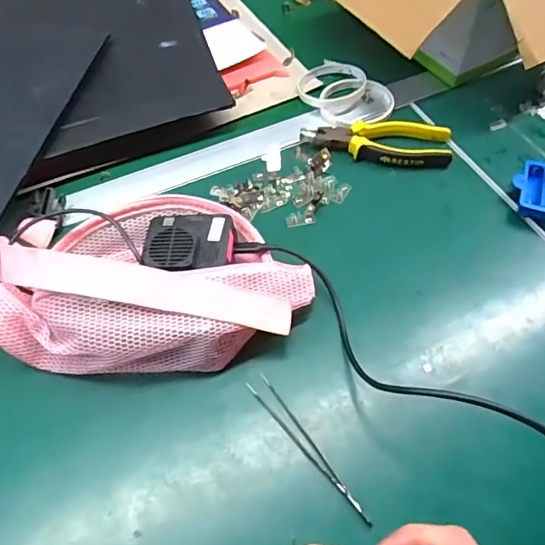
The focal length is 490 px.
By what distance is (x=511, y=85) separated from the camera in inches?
23.11

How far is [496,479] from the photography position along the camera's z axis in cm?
34.6

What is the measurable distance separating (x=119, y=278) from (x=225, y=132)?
0.263 meters

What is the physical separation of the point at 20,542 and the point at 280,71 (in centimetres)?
55.2

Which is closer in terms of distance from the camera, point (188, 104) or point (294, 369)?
point (294, 369)

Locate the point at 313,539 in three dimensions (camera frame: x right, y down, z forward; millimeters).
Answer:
(29, 186, 344)

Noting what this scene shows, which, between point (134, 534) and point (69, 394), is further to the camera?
point (69, 394)

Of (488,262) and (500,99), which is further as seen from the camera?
(500,99)

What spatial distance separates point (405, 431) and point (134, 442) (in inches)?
8.30

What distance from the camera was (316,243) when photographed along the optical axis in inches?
19.27

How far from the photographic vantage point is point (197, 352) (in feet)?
1.254

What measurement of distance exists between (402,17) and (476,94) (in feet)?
0.440

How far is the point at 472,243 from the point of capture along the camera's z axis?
0.492 metres

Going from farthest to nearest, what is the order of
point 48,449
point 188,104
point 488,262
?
point 188,104
point 488,262
point 48,449

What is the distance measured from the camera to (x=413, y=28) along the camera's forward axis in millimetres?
517

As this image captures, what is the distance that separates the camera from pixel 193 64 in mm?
575

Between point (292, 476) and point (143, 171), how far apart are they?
35.4 centimetres

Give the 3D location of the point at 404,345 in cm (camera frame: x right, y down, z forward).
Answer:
(11.4, 6.3, 42.7)

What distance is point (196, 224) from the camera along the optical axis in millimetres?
437

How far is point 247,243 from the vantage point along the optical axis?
1.491 ft

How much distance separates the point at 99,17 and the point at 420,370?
1.867 ft

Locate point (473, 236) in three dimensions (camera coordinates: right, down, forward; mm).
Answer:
(202, -37, 496)

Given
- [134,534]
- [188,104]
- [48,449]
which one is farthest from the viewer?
[188,104]
